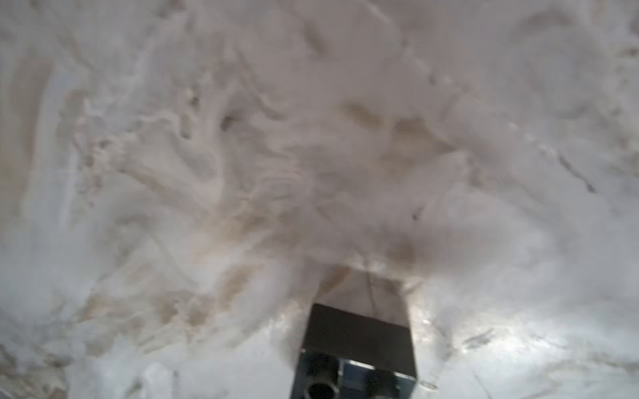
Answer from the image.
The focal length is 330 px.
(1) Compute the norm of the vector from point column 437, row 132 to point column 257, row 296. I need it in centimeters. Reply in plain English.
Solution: Point column 257, row 296 lies at a distance from point column 437, row 132 of about 6.9 cm.
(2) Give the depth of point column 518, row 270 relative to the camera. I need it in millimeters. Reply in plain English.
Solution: In camera coordinates, point column 518, row 270 has a depth of 89 mm.
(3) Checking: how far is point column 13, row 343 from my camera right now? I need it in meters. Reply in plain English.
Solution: In this image, the depth of point column 13, row 343 is roughly 0.129 m.
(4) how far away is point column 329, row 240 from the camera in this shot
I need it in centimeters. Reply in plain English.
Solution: The camera sees point column 329, row 240 at a depth of 9.5 cm.
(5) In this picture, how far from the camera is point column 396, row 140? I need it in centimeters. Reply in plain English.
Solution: The camera sees point column 396, row 140 at a depth of 8.5 cm.
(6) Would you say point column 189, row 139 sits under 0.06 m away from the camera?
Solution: No
